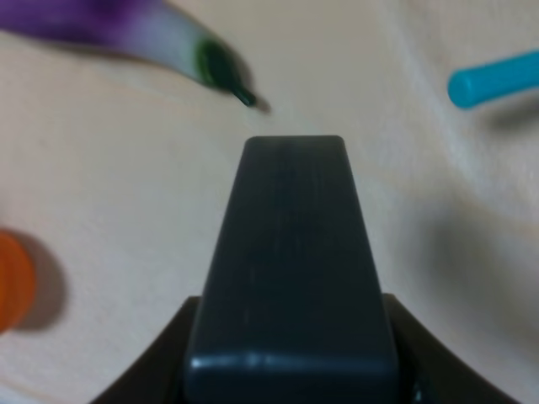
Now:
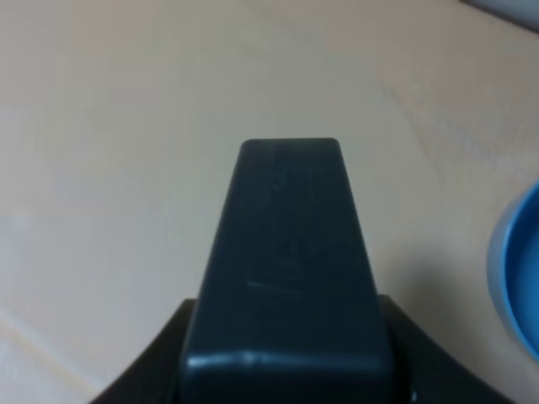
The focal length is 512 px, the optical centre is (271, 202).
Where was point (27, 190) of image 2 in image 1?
out of view
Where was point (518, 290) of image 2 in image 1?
out of view
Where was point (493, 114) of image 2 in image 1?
out of view
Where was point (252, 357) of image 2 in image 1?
moved
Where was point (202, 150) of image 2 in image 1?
out of view
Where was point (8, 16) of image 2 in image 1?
out of view
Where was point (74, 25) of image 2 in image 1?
out of view
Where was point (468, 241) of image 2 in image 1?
out of view
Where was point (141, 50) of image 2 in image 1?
out of view
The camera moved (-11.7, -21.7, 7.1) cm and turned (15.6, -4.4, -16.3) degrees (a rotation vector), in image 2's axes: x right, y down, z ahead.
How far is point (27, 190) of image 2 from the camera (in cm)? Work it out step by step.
In image 1: out of view, so can't triangulate
Estimated depth ≈ 33.3 cm
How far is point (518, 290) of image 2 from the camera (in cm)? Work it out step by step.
In image 1: out of view, so can't triangulate
Estimated depth ≈ 27.7 cm
